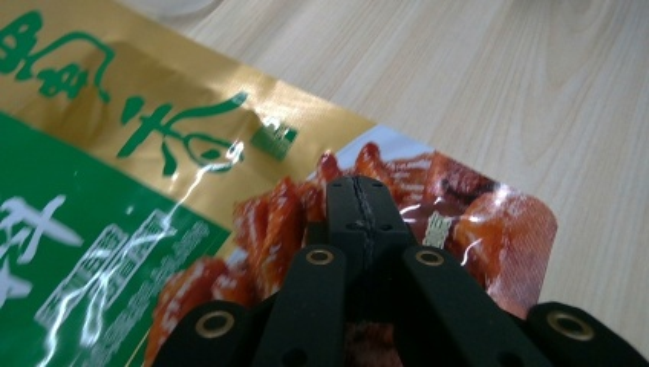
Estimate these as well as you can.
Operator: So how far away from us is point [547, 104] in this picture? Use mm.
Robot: 142 mm.
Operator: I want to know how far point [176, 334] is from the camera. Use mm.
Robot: 53 mm.
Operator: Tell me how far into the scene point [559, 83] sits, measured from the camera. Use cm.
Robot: 14.7 cm.
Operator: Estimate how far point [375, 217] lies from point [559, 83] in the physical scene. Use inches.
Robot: 5.0 in.
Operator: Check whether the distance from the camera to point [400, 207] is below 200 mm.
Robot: Yes.
